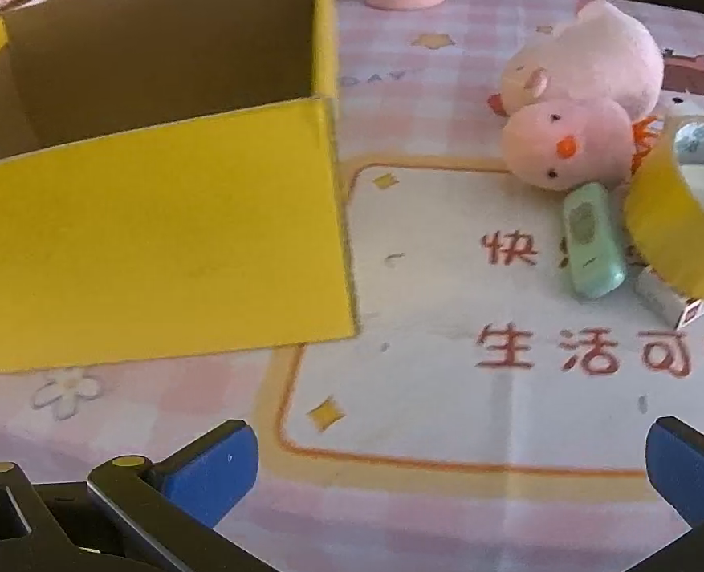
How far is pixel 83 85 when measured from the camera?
37.7cm

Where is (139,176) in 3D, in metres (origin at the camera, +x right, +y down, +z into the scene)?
(-0.075, -0.037, 0.199)

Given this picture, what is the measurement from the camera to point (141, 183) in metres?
0.201

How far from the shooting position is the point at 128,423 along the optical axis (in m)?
0.245

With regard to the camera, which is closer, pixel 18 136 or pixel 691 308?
pixel 691 308

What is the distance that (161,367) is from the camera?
26.4 cm

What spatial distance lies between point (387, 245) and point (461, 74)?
0.199m

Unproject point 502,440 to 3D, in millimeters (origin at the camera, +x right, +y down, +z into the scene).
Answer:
(57, 61, 222)

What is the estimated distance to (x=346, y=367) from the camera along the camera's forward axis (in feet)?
0.833

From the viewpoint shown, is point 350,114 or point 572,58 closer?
point 572,58

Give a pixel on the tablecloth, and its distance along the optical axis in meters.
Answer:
(531, 407), 0.231 meters

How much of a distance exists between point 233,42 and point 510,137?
8.01 inches

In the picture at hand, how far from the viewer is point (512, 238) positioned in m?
0.300

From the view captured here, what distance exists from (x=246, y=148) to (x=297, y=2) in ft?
0.722

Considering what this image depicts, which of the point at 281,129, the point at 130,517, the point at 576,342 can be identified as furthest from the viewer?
the point at 576,342

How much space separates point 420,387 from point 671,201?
5.25 inches

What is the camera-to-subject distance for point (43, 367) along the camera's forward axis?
0.269 m

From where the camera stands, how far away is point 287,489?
21.8cm
